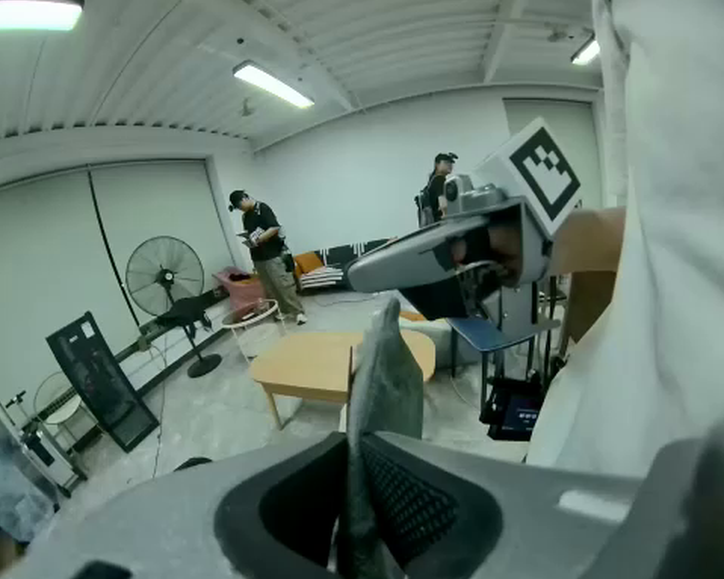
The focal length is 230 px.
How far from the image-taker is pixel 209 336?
2.787 m

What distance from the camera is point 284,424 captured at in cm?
128.2

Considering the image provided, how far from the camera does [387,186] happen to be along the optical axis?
11.783ft

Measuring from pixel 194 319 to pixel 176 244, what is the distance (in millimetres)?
1045

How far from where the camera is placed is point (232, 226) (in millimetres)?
3431

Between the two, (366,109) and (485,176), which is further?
(366,109)

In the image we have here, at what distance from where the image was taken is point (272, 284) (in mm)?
2706

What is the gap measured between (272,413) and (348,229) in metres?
3.352

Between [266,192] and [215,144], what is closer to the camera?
[215,144]

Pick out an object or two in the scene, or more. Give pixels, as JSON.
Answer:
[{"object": "dust bag", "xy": [387, 372]}]

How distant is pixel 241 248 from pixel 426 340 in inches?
139.09

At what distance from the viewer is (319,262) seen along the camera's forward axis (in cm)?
432.0

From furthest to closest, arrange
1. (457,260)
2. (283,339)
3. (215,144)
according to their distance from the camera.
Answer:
(215,144) → (283,339) → (457,260)

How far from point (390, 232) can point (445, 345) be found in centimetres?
275.5

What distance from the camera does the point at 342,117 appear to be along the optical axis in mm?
3366

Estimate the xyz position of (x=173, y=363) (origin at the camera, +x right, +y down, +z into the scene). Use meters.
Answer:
(-2.322, 0.849, 2.189)

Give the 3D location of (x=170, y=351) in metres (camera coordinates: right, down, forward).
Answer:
(-2.341, 0.694, 2.188)

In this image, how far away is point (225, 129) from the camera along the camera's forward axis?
299.3cm
